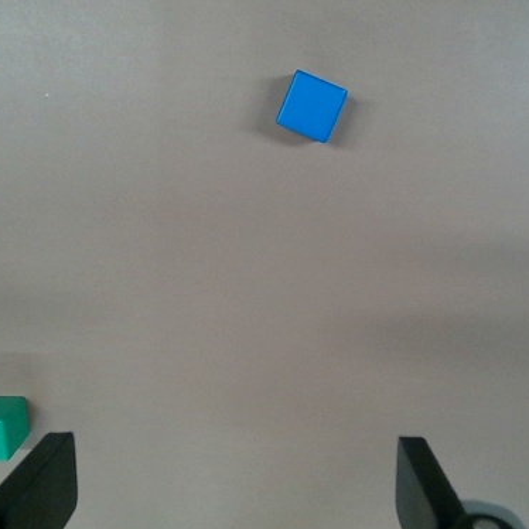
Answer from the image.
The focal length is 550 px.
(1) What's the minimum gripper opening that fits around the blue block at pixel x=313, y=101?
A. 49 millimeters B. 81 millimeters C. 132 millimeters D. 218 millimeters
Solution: A.
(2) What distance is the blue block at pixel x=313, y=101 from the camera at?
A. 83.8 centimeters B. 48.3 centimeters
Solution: B.
